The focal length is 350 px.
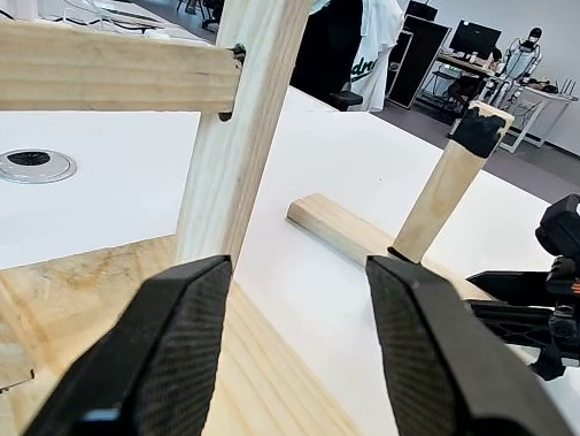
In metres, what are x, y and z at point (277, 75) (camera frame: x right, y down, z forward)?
(-0.005, -0.060, 0.153)

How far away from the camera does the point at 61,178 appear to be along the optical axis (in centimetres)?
29.2

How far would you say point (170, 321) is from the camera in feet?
0.201

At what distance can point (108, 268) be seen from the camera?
0.629 ft

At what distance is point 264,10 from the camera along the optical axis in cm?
14.5

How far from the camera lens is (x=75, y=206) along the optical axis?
26.9 cm

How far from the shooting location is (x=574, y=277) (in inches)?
8.01

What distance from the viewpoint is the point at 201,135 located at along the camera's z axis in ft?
0.559

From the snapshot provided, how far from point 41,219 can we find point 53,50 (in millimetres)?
180

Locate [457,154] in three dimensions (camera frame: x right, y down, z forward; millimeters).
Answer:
(114, -42, 238)

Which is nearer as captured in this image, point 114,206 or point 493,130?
point 493,130

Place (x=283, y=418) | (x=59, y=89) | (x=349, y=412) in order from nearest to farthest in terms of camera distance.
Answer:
1. (x=59, y=89)
2. (x=283, y=418)
3. (x=349, y=412)

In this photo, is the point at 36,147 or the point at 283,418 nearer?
the point at 283,418

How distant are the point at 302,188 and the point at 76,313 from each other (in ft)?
0.881

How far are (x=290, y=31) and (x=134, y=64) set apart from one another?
0.062m

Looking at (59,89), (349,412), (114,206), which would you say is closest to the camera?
(59,89)

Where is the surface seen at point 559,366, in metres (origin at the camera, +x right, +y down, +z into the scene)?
(0.180, 0.099, 0.223)

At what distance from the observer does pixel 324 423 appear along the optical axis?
148 millimetres

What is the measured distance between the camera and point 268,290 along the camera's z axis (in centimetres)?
24.3

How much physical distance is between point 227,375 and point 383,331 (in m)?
0.098

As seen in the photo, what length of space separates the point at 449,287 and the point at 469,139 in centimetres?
19.6

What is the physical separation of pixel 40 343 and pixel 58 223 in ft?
0.410

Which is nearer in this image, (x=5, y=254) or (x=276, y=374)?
(x=276, y=374)
